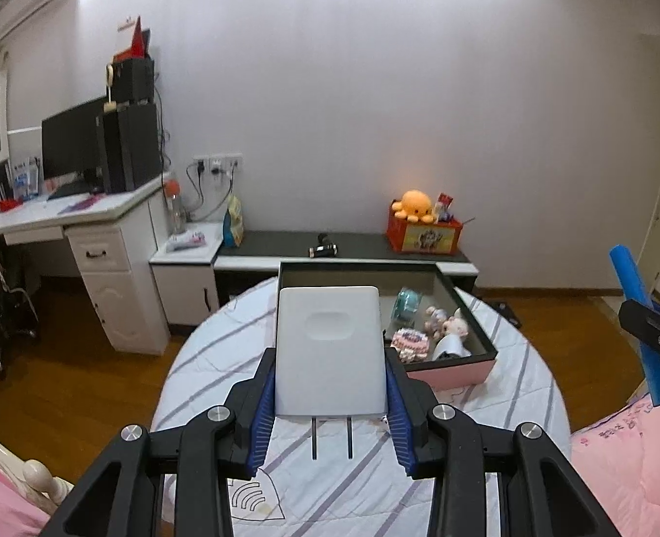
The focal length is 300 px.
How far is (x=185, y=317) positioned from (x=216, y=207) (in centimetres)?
55.4

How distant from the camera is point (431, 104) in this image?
122.4cm

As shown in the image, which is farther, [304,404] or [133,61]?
[133,61]

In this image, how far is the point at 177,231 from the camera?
1.305 meters

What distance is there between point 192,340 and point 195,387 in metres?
0.090

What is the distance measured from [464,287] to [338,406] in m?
1.369

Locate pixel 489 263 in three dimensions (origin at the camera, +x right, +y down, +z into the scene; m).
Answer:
(0.991, -0.035, 1.691)

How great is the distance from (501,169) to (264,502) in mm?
1730

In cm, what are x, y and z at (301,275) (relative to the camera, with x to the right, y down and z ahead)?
(-4.8, 1.1, 49.8)

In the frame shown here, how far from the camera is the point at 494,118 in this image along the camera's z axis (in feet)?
4.114

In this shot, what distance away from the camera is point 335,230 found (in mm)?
1524

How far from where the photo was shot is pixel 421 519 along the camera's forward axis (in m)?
0.199

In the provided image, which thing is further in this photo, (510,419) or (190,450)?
(510,419)

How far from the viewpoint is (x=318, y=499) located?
0.219 metres

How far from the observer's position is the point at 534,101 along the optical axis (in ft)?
3.888

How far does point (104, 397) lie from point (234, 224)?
98.6cm

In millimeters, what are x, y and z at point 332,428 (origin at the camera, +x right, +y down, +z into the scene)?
(3, 173, 293)

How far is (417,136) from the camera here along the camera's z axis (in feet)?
4.281

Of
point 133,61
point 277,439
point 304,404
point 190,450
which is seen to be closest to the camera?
point 190,450

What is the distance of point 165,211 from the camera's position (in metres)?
1.239

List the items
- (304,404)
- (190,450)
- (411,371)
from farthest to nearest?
(411,371)
(304,404)
(190,450)

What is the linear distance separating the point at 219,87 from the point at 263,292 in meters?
1.132
